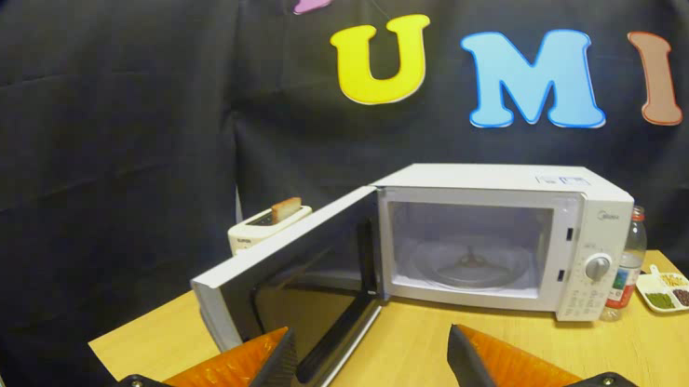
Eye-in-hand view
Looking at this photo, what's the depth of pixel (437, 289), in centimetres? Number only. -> 46.1
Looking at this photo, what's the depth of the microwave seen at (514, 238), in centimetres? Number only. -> 58.2
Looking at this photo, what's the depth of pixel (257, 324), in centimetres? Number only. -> 22.0
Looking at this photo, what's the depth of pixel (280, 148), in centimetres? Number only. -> 103.1
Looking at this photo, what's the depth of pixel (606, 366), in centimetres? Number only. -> 22.9
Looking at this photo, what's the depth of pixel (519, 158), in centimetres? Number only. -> 67.4
